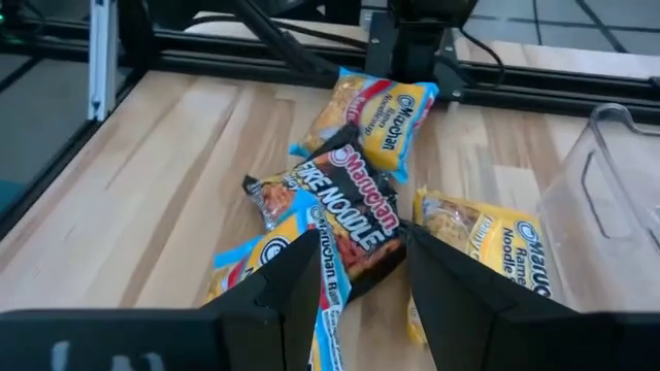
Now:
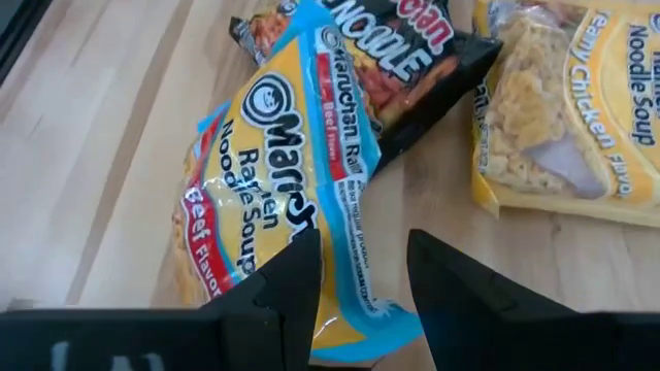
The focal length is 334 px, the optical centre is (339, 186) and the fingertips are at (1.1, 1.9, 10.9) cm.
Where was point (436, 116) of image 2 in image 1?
[384, 274]
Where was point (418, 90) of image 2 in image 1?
[374, 257]
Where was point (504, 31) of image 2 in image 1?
[431, 220]
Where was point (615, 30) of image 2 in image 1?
[495, 229]
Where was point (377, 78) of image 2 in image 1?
[348, 245]
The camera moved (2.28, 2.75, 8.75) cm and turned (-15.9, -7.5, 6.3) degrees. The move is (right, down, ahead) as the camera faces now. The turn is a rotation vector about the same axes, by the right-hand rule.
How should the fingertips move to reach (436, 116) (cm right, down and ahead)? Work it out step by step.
In image 1: (384, 274)
Lens distortion: small
Without the rotation = (384, 274) rotated by (15.9, 7.5, -6.3) degrees = (432, 173)
Disparity in y = 173 − 116 = 57 px
Pixels from centre = 173 − 186 = -13 px
Depth = (focal length × move down − pixels from centre × move ahead) ÷ disparity = (334 × 2.75 − (-13) × 8.75) ÷ 57 = (918.5 − (-113.75)) ÷ 57 = 1032.25 ÷ 57 = 18.1 cm
Right of the camera = (x − centre x) × depth ÷ focal length = (436 − 339) × 18.1 ÷ 334 = 5.3 cm
Down from the camera = (y − centre y) × depth ÷ focal length = (116 − 186) × 18.1 ÷ 334 = -3.8 cm
Offset = (right, down, depth) − fingertips = (5.3, -3.8, 18.1) − (1.1, 1.9, 10.9) = (4.2, -5.7, 7.2) cm
Between the fingers? no
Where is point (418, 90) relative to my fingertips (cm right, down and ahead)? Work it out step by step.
In image 1: (374, 257)
Lens distortion: small
Without the rotation = (374, 257) rotated by (15.9, 7.5, -6.3) degrees = (421, 157)
Disparity in y = 157 − 90 = 67 px
Pixels from centre = 157 − 186 = -29 px
Depth = (focal length × move down − pixels from centre × move ahead) ÷ disparity = (334 × 2.75 − (-29) × 8.75) ÷ 67 = (918.5 − (-253.75)) ÷ 67 = 1172.25 ÷ 67 = 17.5 cm
Right of the camera = (x − centre x) × depth ÷ focal length = (418 − 339) × 17.5 ÷ 334 = 4.1 cm
Down from the camera = (y − centre y) × depth ÷ focal length = (90 − 186) × 17.5 ÷ 334 = -5.0 cm
Offset = (right, down, depth) − fingertips = (4.1, -5.0, 17.5) − (1.1, 1.9, 10.9) = (3.0, -6.9, 6.6) cm
Between the fingers? no
